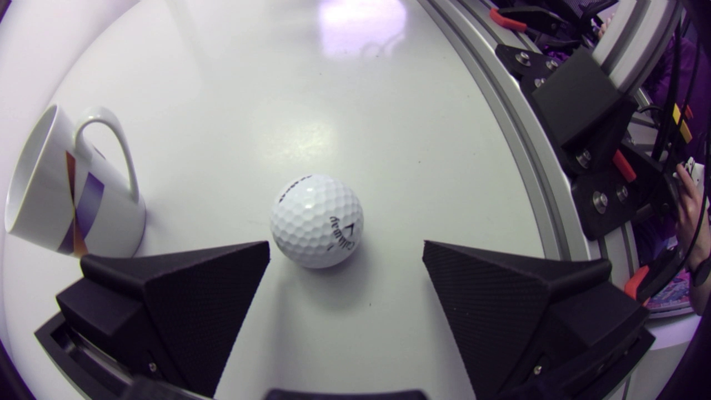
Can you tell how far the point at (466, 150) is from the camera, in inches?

6.2

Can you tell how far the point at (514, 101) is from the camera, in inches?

5.7

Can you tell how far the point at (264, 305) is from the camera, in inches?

4.6

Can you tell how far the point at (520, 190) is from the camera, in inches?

5.7

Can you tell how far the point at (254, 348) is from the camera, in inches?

4.2

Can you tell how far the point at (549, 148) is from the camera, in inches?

4.6

